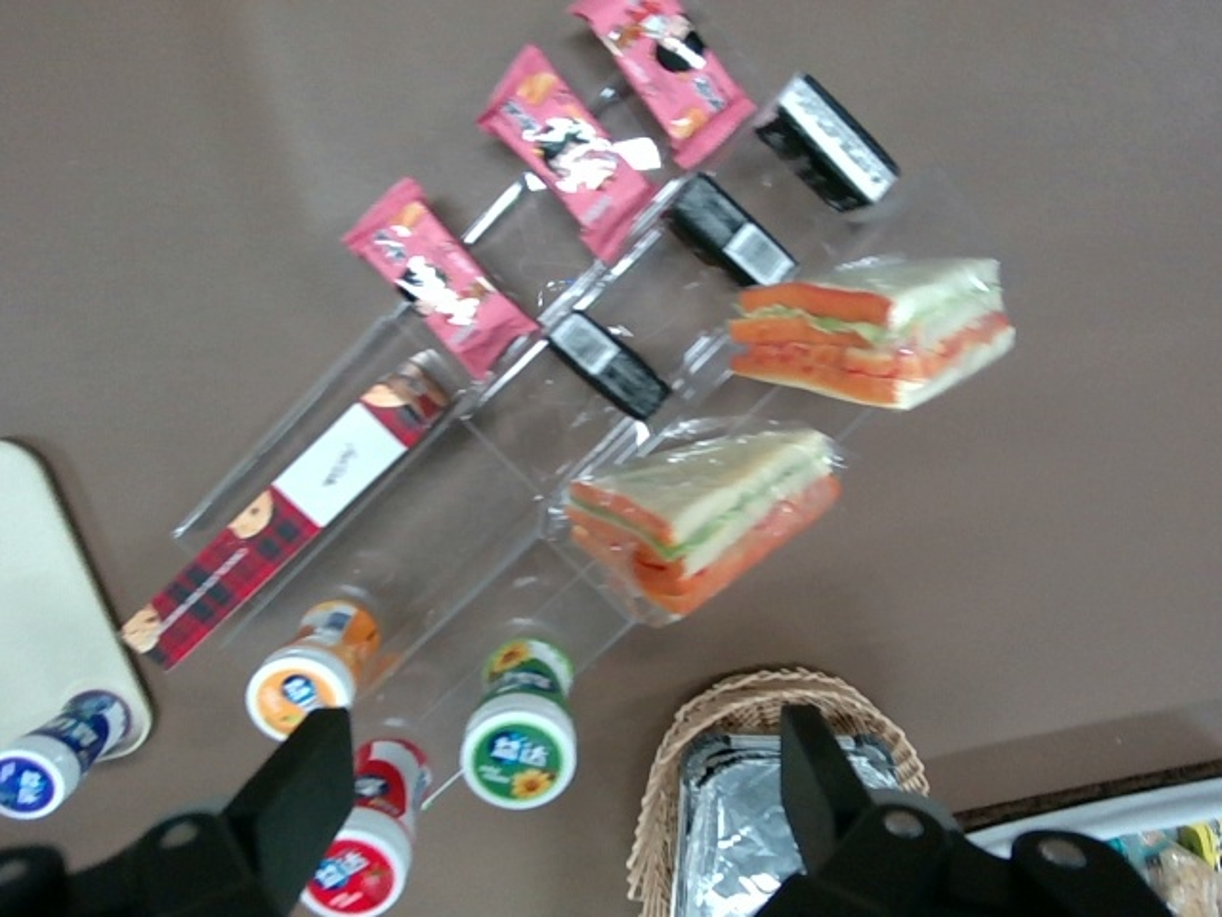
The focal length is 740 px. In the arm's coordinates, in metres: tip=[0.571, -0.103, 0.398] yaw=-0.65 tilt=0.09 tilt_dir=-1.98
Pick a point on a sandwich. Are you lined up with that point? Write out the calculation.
Sandwich: at (867, 333)
Spot straight below the gripper: (596, 413)
Gap right in the picture ~ 0.117 m
Gap up in the picture ~ 0.069 m
Picture right, in the arm's axes = (cos(yaw), sin(yaw)) = (cos(-0.65), sin(-0.65)) = (0.796, -0.605)
Picture up, in the arm's axes = (-sin(yaw), cos(yaw)) = (0.605, 0.796)
Move = gap right * picture right + gap up * picture up = 0.117 * (0.796, -0.605) + 0.069 * (0.605, 0.796) = (0.135, -0.016) m
Goal = tip + move = (0.571, -0.103) + (0.135, -0.016) = (0.706, -0.119) m
Distance to move = sqrt(0.135**2 + (-0.016)**2) = 0.136 m
Lined up (within 0.02 m)? 0.136 >= 0.02, so no
